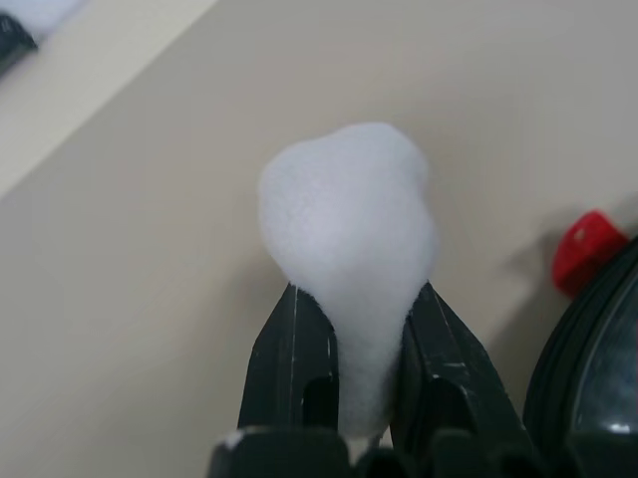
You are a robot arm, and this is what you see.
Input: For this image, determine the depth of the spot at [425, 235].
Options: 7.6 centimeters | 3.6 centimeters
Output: 7.6 centimeters
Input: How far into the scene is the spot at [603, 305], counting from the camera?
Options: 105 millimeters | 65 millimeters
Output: 105 millimeters
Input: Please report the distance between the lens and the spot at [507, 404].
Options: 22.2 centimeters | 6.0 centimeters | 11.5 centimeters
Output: 6.0 centimeters
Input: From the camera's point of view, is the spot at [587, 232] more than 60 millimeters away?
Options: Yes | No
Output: Yes
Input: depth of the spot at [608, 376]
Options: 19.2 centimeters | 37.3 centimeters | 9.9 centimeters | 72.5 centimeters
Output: 9.9 centimeters
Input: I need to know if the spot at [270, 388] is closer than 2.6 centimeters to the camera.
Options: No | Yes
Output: No
